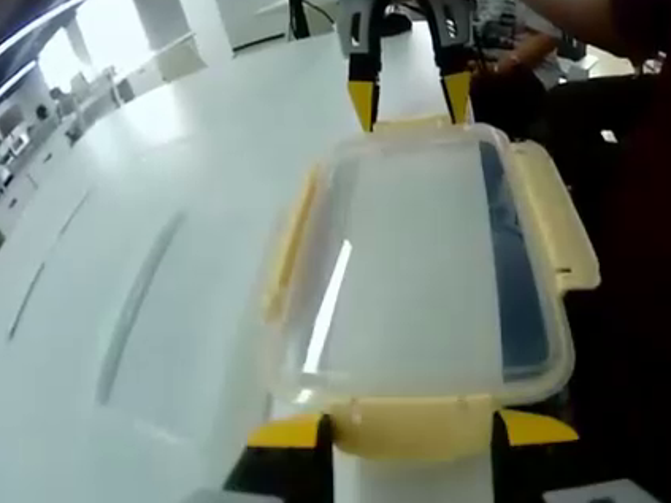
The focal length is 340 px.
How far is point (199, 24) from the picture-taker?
324.5 cm

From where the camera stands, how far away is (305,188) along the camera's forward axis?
21.0 cm

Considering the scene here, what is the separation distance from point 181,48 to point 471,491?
4342 millimetres

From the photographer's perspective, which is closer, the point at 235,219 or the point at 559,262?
the point at 559,262

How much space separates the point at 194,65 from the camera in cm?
331.7

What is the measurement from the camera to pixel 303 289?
0.182 m

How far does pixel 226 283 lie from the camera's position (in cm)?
22.0

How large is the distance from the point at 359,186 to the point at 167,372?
0.182 m

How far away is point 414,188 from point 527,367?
0.138 metres

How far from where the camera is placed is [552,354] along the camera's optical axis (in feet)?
0.360

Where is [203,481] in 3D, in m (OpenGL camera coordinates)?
(-0.078, -0.119, -0.138)

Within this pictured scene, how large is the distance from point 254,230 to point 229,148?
0.516ft

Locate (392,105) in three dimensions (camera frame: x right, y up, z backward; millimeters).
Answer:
(53, 149, -315)

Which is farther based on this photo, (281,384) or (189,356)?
(189,356)

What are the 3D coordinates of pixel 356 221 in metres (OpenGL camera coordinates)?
(0.013, 0.019, -0.208)

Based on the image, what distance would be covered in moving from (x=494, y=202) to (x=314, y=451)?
0.169 meters

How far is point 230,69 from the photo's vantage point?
0.633 m

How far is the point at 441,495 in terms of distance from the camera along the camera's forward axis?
0.107 meters

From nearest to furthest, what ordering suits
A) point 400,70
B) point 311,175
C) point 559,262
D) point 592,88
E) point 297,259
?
point 559,262
point 297,259
point 311,175
point 400,70
point 592,88

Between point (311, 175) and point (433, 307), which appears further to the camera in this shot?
point (311, 175)

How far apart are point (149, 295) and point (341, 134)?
22.0 centimetres

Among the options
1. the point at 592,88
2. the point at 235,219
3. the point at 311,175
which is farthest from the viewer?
the point at 592,88

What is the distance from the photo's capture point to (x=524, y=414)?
8.5 centimetres
